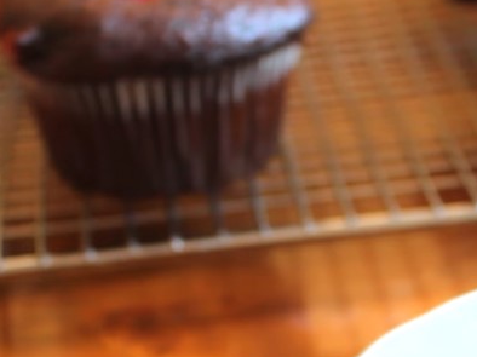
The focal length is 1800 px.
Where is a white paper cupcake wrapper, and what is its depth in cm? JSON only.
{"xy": [164, 126], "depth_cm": 45.9}
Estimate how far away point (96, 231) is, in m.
0.46
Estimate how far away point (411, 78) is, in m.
0.55
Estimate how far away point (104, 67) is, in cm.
43.4
